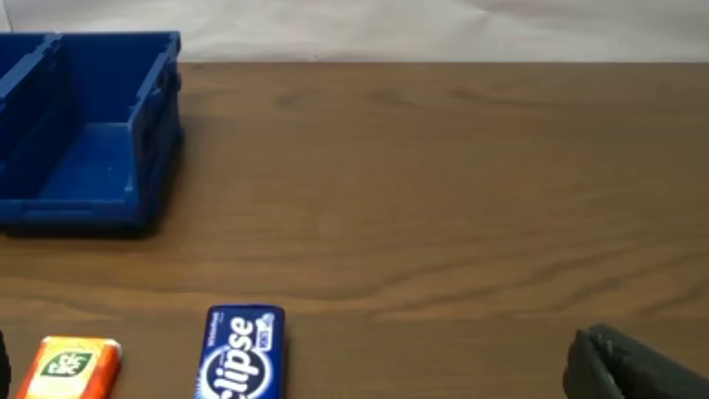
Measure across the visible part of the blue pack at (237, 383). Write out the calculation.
True size ≈ 3.7 cm
Opposite edges: (195, 383), (281, 385)
Size in pixels = √((281 − 195)² + (385 − 383)²) = 86 px
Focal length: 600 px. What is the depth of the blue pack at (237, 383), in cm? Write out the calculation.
Depth = focal length × true size ÷ size in pixels = 600 × 3.7 ÷ 86 = 25.8 cm
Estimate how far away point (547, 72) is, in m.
0.598
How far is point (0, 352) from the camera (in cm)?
9.6
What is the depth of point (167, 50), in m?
0.429
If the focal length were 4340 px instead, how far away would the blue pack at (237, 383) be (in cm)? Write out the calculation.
Depth = focal length × true size ÷ size in pixels = 4340 × 3.7 ÷ 86 = 186.7 cm
